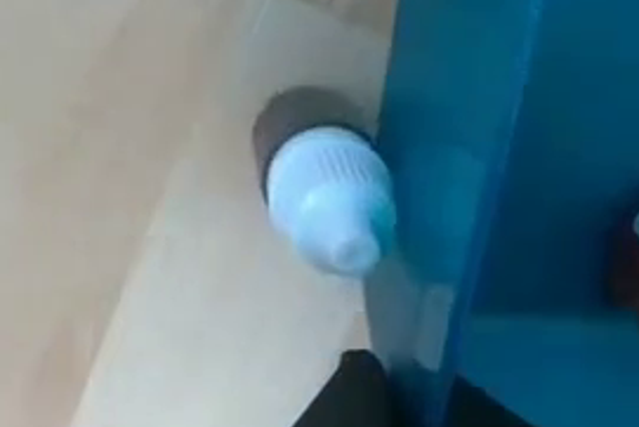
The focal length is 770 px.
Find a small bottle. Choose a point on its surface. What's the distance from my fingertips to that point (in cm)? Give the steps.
Where the fingertips would meet: at (390, 379), depth ≈ 10.9 cm
Small bottle: at (324, 173), depth ≈ 11.3 cm
Ahead = object depth − fingertip depth = 11.3 − 10.9 = 0.4 cm
Right of the fingertips ≈ -0.9 cm
Down from the fingertips ≈ -3.0 cm
Straight-line distance = √(ahead² + right² + down²) = √(0.4² + (-0.9)² + (-3.0)²) = 3.2 cm
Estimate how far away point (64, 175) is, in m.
0.13
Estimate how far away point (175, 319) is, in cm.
14.5
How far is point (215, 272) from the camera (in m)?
0.14
